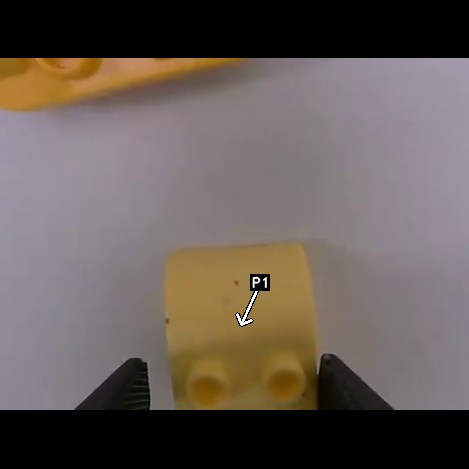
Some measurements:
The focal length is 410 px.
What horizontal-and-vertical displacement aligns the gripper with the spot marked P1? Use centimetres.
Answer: Right by 0 centimeters; up by 2 centimeters
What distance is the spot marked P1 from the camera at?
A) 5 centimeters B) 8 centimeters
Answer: B) 8 centimeters
